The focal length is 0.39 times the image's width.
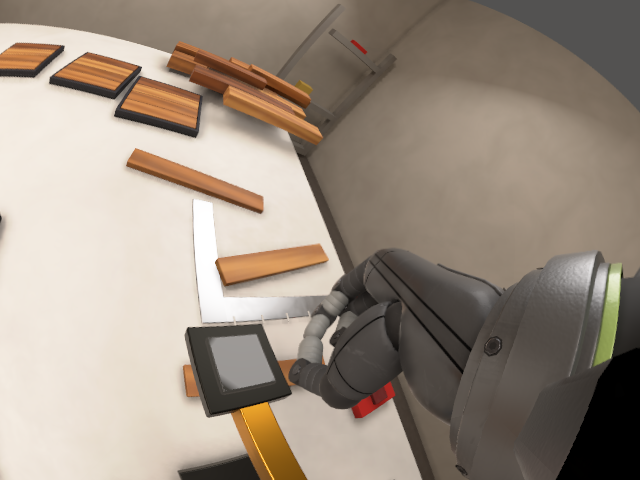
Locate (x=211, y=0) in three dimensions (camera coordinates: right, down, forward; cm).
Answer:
(-91.0, -200.8, 123.6)

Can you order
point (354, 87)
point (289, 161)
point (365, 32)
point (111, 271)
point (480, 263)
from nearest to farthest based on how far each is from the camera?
point (111, 271), point (289, 161), point (480, 263), point (365, 32), point (354, 87)

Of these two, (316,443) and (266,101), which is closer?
(316,443)

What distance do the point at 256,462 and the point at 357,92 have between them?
268.9cm

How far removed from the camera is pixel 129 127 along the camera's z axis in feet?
1.516

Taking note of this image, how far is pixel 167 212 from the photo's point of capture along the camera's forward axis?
0.437 meters

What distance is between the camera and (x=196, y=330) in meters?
0.202

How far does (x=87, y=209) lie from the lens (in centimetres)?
30.8

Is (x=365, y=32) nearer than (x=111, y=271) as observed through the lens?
No

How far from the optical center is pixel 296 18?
1.635 meters

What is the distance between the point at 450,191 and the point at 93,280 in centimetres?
192.3

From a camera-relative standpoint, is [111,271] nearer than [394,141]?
Yes

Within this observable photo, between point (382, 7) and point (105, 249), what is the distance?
2891mm

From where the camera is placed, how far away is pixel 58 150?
0.290 metres

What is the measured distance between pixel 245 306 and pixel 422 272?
420 millimetres

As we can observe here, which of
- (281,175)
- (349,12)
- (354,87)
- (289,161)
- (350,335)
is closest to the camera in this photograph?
(350,335)

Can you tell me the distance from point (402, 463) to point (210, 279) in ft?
2.071

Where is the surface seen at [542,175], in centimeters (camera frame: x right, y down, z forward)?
(144.6, -41.9, 111.4)

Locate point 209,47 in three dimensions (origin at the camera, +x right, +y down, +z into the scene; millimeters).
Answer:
(-1006, -1753, 1622)

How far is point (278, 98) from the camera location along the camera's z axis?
0.977m

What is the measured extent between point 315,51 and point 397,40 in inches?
37.78

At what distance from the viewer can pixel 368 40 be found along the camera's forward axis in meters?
1.994

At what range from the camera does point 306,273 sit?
61.1cm
